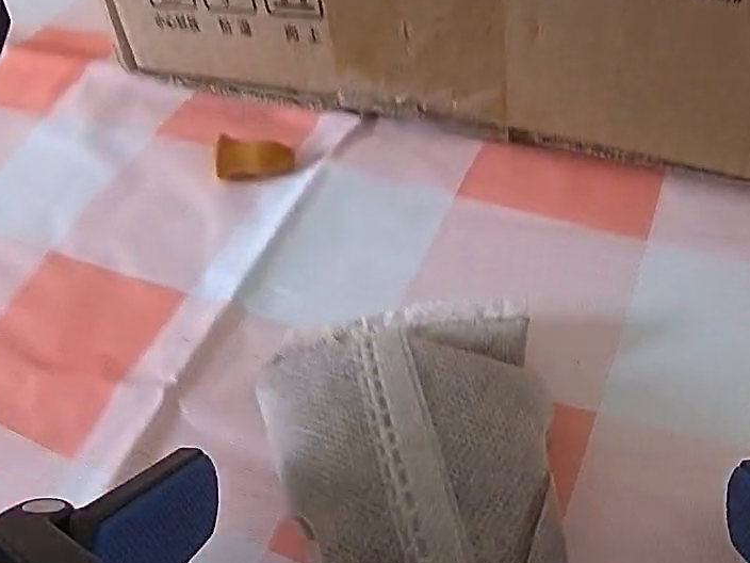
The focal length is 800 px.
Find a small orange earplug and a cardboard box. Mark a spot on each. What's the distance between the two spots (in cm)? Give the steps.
Small orange earplug: at (255, 158), depth ≈ 23.2 cm
Cardboard box: at (503, 15), depth ≈ 20.6 cm
Difference across the image ≈ 8.1 cm
Depth difference = 23.2 - 20.6 = 2.6 cm
Distance = √(difference across the image² + depth difference²) = √(8.1² + 2.6²) = 8.5 cm
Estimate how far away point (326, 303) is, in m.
0.202
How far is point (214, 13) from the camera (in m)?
0.239
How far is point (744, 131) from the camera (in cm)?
20.6
